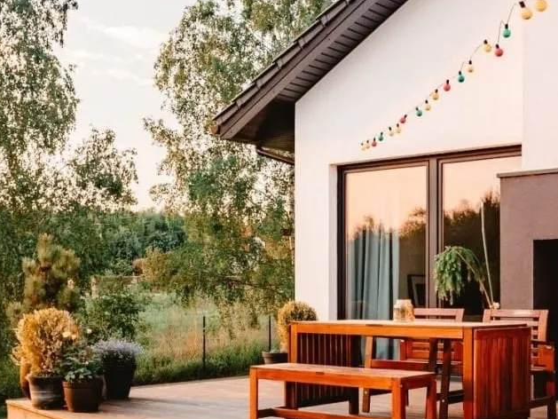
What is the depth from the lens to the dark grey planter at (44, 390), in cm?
636.7
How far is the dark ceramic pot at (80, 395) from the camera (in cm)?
616.4
